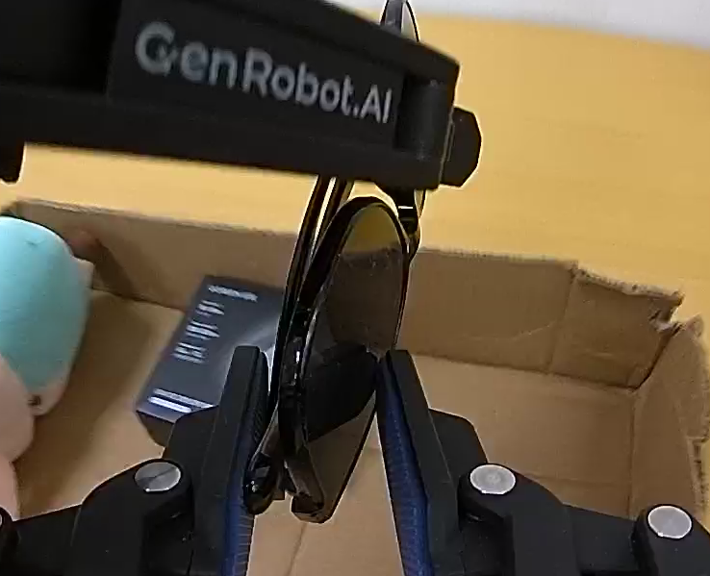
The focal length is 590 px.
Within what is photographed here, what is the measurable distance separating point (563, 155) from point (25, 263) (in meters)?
0.42

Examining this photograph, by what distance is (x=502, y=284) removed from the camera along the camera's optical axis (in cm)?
30.7

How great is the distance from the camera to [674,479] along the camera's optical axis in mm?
244

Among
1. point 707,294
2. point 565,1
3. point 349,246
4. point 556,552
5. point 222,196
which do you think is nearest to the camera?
point 556,552

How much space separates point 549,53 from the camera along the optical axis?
596 millimetres

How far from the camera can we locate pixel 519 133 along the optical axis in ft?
1.66

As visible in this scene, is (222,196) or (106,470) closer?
(106,470)

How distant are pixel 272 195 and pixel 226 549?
0.42 metres

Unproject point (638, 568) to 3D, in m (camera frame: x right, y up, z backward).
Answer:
(0.039, -0.039, -0.068)

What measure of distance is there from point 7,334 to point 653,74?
638 millimetres

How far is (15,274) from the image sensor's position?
0.29 meters

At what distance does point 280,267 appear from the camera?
33.9 cm

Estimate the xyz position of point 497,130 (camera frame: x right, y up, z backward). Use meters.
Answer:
(0.130, 0.139, -0.509)

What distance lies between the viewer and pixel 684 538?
66 millimetres

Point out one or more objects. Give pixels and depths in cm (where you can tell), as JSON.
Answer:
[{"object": "box", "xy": [518, 307], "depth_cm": 31.3}, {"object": "small black carton", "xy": [219, 336]}]

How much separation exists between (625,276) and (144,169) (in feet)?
1.38

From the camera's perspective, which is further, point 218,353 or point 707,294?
point 707,294

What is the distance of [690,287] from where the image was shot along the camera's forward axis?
0.38 m
